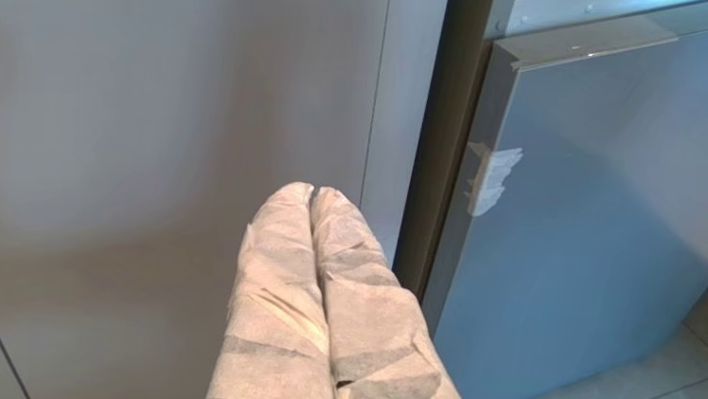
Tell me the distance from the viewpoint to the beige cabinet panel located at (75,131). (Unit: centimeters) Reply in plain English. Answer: 53.3 centimeters or so.
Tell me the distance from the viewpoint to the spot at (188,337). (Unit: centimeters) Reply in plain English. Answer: It's 80.7 centimeters away.
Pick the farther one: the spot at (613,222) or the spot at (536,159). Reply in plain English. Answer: The spot at (613,222) sits farther back.
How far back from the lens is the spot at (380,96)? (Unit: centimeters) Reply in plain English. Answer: I'd estimate 69.3 centimeters.
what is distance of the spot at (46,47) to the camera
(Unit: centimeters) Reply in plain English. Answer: That's 47.6 centimeters.
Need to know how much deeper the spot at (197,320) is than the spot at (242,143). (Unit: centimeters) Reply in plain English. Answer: By about 15.2 centimeters.
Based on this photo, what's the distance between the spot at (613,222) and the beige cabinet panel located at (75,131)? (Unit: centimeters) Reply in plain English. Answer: The distance is about 72.5 centimeters.
